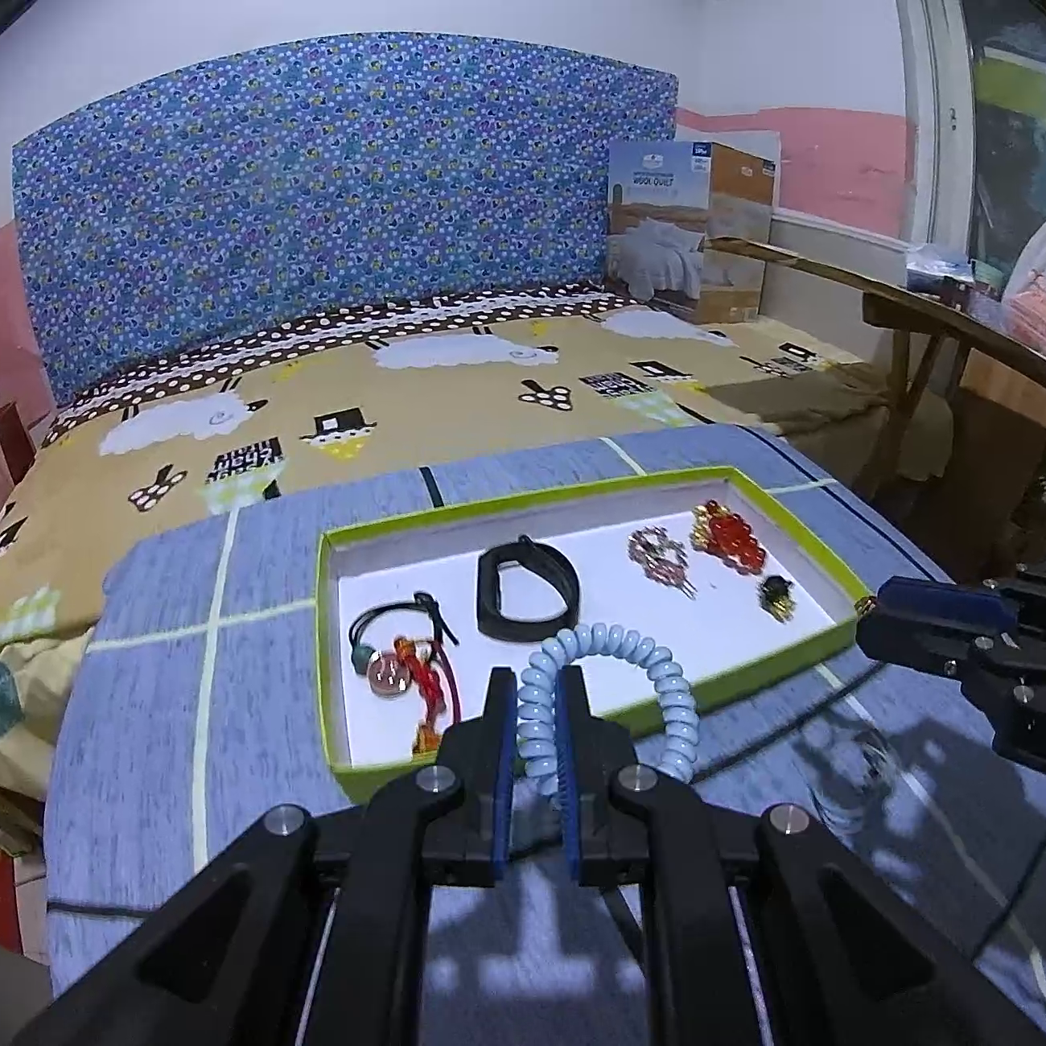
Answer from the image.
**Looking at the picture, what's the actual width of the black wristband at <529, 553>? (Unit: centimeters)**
Around 5.3cm, I'd say.

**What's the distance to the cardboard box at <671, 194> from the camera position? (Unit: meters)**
1.001m.

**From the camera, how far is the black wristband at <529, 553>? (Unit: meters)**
Approximately 0.280m.

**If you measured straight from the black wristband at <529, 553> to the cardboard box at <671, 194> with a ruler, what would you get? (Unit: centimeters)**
roughly 123.2cm

